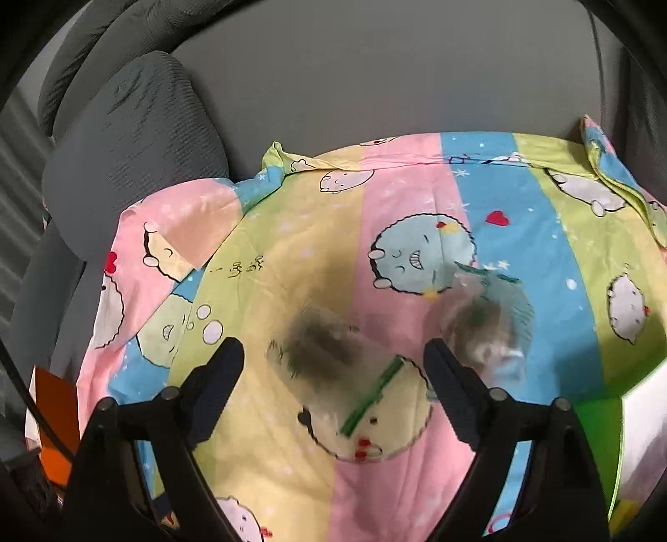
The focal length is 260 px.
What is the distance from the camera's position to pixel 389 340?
0.672ft

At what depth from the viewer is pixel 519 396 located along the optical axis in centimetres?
14.1

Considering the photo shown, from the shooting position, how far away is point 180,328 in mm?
315

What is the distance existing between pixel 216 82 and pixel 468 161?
42.5cm

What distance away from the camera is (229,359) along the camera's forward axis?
95 mm

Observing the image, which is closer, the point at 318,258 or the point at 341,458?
the point at 341,458

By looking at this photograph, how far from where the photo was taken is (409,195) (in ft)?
0.952

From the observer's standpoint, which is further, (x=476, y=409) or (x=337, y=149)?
(x=337, y=149)

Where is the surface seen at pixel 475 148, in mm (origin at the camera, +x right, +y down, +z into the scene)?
(196, -172, 290)

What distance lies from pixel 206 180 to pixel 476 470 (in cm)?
40.4

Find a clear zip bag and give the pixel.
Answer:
(334,367)

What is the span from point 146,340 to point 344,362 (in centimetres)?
29.6

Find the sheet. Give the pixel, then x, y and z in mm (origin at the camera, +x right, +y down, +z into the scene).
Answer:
[242, 267], at (-118, -6, 312)

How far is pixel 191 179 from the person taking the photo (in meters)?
0.315

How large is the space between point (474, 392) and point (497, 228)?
0.212m

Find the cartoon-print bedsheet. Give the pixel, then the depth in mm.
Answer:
[271, 459], 173 mm

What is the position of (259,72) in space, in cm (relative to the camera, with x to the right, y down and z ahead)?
(-12.1, -31.9, 30.6)

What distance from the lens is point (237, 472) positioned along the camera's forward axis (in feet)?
0.561

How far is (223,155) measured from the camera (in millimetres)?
375

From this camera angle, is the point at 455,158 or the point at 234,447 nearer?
the point at 234,447
